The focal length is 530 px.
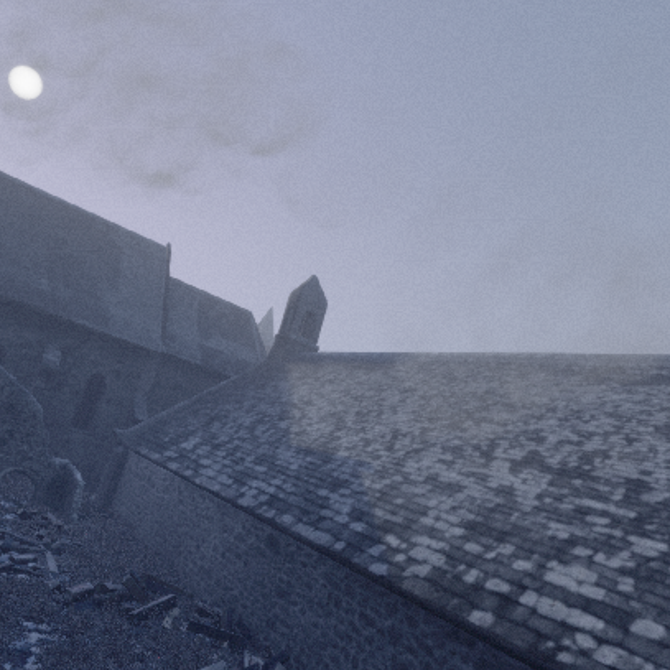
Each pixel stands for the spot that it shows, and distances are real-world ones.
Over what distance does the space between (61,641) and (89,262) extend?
1933 centimetres

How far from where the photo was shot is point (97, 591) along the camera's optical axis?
423 inches

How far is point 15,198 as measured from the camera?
23554mm

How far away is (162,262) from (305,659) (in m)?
22.6

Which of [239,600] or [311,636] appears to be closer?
[311,636]

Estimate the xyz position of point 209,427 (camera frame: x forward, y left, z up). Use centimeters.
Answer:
(1934, 479, -351)

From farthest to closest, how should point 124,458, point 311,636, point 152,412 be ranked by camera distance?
1. point 152,412
2. point 124,458
3. point 311,636

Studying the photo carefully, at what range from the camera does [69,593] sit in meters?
10.2

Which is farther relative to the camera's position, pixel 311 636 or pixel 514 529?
pixel 311 636

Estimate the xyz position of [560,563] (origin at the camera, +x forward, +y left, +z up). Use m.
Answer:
(8.18, -3.27, -3.40)

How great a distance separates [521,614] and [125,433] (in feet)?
59.2

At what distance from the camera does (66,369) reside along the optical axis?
71.1 ft

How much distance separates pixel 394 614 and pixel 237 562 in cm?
507

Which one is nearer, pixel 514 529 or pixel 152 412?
pixel 514 529

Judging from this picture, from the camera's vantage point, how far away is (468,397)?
14.9 m

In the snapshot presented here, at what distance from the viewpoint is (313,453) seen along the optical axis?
14.4 metres

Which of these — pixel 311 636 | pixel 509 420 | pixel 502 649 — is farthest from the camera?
pixel 509 420

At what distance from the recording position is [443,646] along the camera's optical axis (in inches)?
313

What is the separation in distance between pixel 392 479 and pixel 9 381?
1307cm

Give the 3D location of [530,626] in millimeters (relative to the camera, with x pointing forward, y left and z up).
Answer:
(7278, -2542, -3881)

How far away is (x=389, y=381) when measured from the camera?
18.1 m

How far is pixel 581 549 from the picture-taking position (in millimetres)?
8347

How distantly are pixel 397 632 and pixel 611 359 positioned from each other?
9.31 metres
